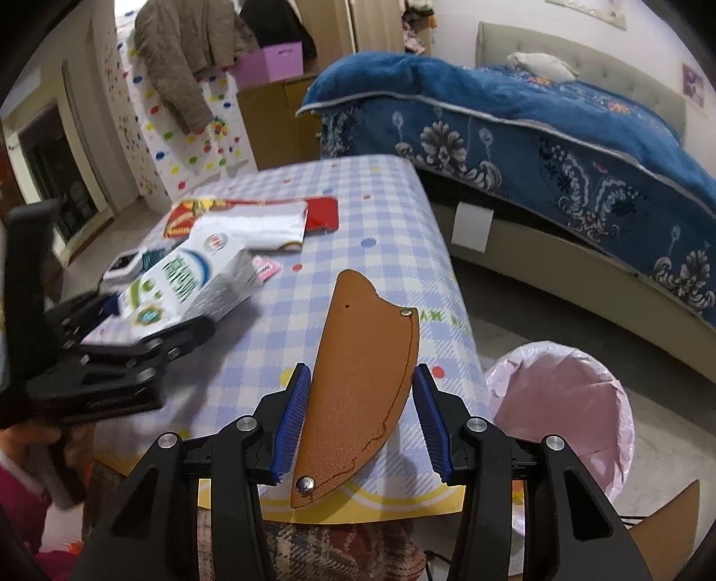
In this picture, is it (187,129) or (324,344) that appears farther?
(187,129)

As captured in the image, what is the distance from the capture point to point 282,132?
1249 mm

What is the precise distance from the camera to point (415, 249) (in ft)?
0.84

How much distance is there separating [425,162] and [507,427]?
53.4 centimetres

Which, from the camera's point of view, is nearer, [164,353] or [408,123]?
[164,353]

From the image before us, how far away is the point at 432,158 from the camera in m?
0.49

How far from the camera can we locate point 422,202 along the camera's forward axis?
349 mm

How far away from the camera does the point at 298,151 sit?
1301 mm

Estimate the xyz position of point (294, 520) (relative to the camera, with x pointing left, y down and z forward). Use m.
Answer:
(0.037, 0.117, 0.112)

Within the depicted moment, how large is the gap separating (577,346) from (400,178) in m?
0.66

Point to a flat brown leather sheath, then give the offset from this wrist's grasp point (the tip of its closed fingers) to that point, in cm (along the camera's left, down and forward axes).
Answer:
(363, 376), offset (0.0, -0.4, -0.7)

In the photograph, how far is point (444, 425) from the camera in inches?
3.09

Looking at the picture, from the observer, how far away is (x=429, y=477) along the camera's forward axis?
12.6 cm

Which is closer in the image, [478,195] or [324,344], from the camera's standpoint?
[324,344]

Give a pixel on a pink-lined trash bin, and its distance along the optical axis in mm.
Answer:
(564,420), 348 mm

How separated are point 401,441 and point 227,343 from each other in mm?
148

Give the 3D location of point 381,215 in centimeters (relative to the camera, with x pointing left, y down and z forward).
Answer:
(-2.1, -9.7, 29.3)

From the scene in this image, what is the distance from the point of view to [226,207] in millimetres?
274

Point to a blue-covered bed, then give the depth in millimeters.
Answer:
(537, 134), 322 millimeters

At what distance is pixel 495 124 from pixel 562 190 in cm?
16.4

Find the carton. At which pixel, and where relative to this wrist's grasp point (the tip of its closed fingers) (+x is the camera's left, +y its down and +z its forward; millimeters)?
(193, 286), offset (114, -48, 31)
